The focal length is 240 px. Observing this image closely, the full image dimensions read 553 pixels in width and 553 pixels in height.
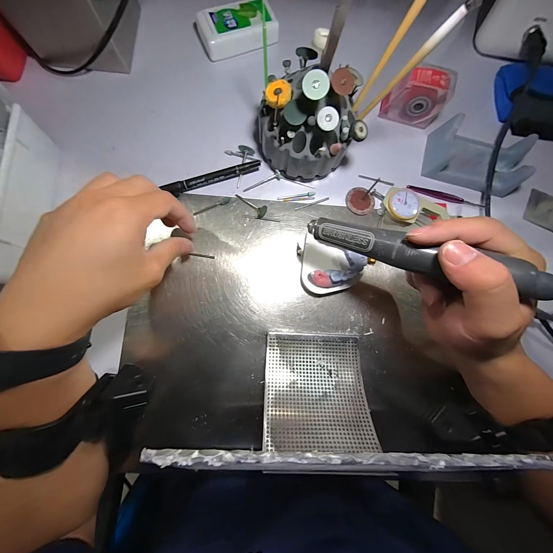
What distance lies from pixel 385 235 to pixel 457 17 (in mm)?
141

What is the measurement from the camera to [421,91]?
26.1cm

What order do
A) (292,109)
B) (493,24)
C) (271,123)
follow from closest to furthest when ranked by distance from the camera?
(292,109) < (271,123) < (493,24)

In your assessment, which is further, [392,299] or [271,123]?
[392,299]

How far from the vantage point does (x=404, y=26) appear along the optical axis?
0.185 metres

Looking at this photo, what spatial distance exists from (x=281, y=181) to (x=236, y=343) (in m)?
0.193

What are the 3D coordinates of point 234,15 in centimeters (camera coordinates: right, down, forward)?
(-5.0, -31.2, 28.4)

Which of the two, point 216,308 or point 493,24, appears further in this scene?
point 493,24

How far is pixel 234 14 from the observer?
0.931ft

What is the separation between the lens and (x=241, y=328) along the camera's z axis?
0.254 metres

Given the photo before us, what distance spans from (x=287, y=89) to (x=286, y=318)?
0.220 m

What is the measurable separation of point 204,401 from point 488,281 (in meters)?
0.257

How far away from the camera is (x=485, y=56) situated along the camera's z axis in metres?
0.319

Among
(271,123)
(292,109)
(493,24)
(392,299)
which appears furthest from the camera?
(493,24)

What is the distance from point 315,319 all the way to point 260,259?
0.091 meters

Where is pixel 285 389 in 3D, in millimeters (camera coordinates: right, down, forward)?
(9, 109, 229)

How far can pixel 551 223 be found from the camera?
30.0cm

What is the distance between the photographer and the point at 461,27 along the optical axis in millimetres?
331

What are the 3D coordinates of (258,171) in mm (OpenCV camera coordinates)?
(-22, -125, 282)

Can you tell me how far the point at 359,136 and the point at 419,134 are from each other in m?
0.137

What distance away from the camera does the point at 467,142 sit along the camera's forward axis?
29.2 centimetres

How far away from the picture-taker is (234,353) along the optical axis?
250 mm
